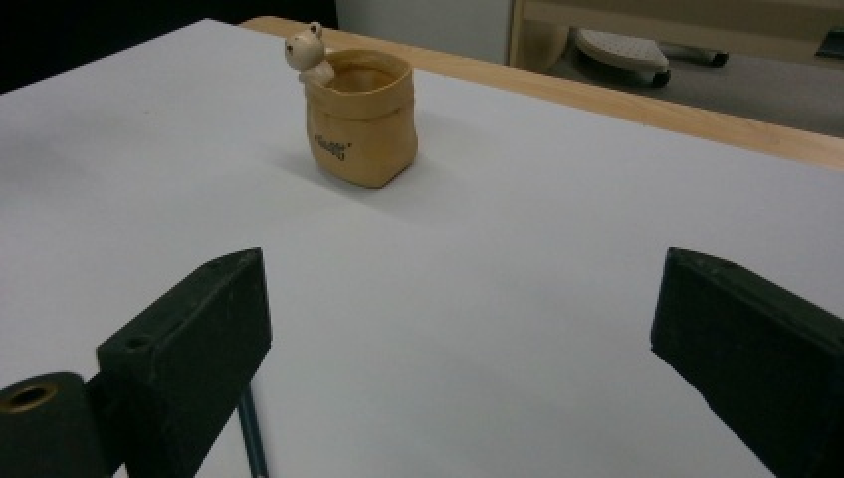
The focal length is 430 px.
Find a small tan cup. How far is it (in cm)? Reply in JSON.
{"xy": [361, 128], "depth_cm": 28.5}
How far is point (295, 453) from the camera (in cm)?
19.0
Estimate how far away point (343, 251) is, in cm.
27.7
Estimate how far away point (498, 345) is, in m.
0.224
